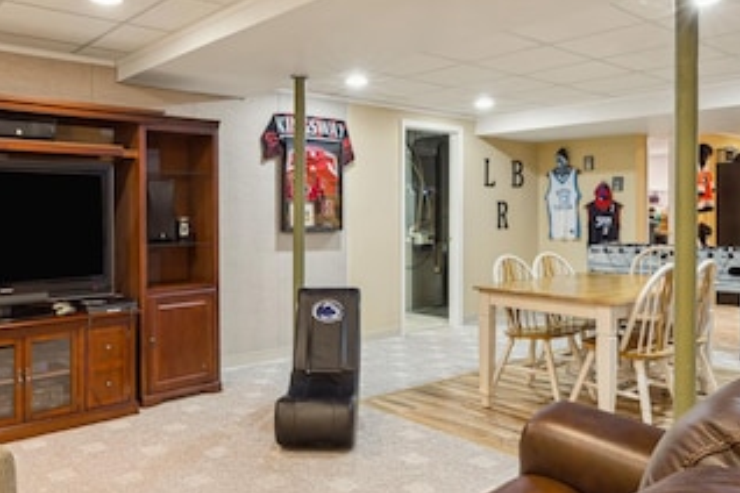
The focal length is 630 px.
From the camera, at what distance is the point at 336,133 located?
5816mm

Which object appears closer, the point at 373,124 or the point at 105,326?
the point at 105,326

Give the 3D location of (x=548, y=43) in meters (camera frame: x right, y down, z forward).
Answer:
(1.15, -1.35, 4.22)

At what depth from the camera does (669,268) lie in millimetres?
3828

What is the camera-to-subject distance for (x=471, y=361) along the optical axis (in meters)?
5.56

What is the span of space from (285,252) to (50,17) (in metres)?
2.72

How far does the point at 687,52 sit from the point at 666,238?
6.59 meters

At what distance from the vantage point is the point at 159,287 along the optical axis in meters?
4.35

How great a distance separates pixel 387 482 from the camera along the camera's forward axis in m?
3.09

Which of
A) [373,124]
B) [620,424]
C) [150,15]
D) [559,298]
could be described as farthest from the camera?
[373,124]

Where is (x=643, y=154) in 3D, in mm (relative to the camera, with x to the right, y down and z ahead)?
(3136, -1096, 7660)

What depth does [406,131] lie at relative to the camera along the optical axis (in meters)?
6.59

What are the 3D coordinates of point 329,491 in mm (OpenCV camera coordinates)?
(-204, 1119, 2965)

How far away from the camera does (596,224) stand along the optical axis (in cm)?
790

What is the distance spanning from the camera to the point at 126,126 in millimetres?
4162

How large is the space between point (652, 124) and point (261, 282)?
4425 mm

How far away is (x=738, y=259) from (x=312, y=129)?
3776mm

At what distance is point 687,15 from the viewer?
107 inches

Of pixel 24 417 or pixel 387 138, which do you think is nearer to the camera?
pixel 24 417

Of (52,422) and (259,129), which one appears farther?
(259,129)

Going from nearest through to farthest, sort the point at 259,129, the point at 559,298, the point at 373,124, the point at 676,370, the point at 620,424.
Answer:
the point at 620,424 < the point at 676,370 < the point at 559,298 < the point at 259,129 < the point at 373,124

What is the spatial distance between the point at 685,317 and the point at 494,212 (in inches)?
194

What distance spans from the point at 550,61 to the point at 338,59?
5.52 ft
